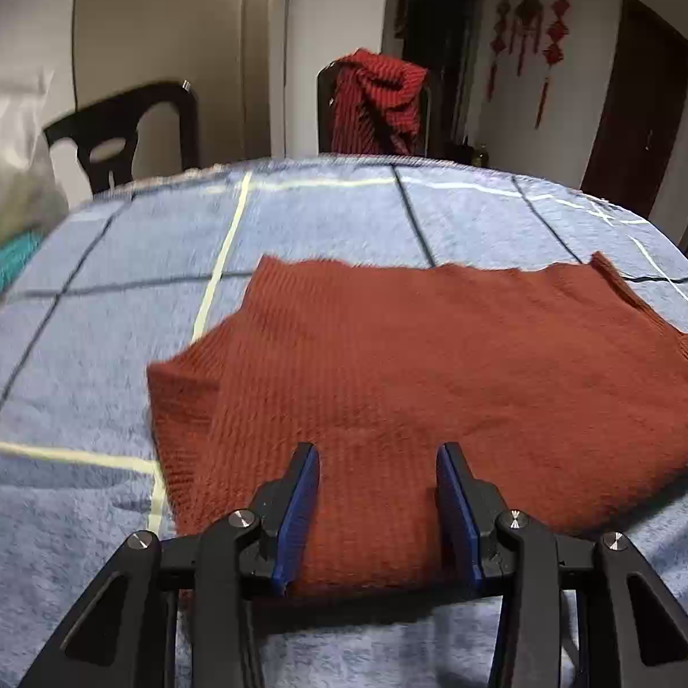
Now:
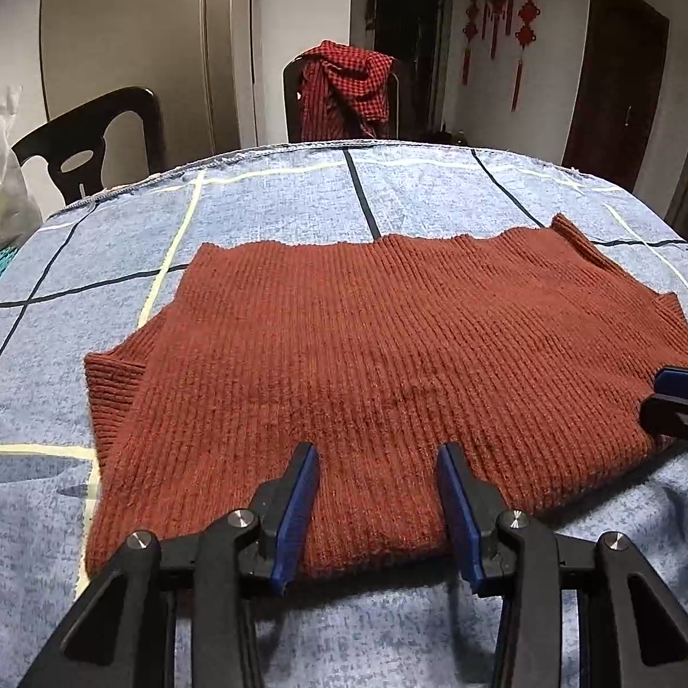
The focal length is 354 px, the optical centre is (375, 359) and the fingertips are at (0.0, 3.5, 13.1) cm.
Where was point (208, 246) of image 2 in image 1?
[270, 259]
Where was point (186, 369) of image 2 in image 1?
[264, 389]
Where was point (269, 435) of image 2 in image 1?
[354, 457]
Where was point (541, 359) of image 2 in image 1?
[587, 395]
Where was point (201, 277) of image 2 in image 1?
[268, 291]
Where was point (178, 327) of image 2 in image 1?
[250, 343]
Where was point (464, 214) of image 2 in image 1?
[508, 244]
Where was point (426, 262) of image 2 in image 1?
[483, 294]
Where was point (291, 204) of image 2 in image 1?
[343, 219]
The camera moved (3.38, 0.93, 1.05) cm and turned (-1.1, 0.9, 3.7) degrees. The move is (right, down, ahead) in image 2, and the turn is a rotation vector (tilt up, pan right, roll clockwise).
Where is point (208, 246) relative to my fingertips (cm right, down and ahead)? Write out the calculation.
Match in image 1: (270, 259)
Lens distortion: too large to triangulate
Depth by eye ≈ 21.0 cm
Right of the camera ≈ -11.2 cm
Down from the camera ≈ -7.6 cm
Offset = (right, down, depth) - fingertips = (-11.2, -7.6, 21.0) - (0.0, 3.5, 13.1) = (-11.2, -11.1, 7.9) cm
Between the fingers? no
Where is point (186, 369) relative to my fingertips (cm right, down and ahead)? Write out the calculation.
Match in image 1: (264, 389)
Lens distortion: too large to triangulate
Depth by eye ≈ 14.1 cm
Right of the camera ≈ -8.4 cm
Down from the camera ≈ 0.5 cm
Offset = (right, down, depth) - fingertips = (-8.4, 0.5, 14.1) - (0.0, 3.5, 13.1) = (-8.4, -3.0, 1.0) cm
Between the fingers? no
